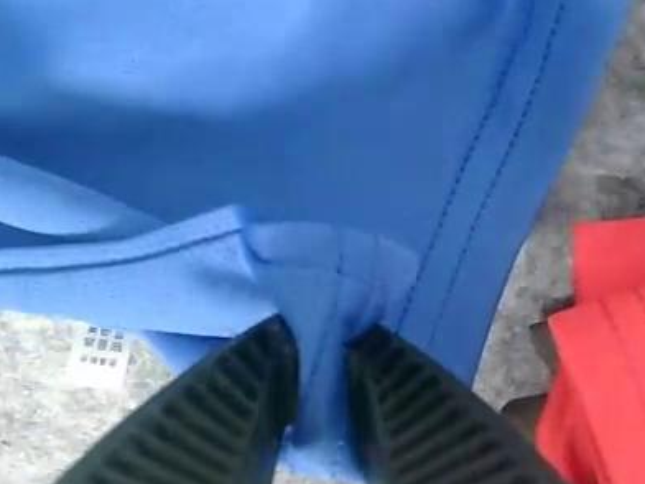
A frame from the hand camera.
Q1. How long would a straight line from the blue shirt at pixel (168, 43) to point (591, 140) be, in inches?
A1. 3.6 in

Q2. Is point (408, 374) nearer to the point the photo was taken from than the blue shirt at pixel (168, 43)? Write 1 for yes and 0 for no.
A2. 1

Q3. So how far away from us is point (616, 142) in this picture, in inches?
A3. 6.2 in

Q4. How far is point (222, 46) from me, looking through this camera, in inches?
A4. 5.8 in

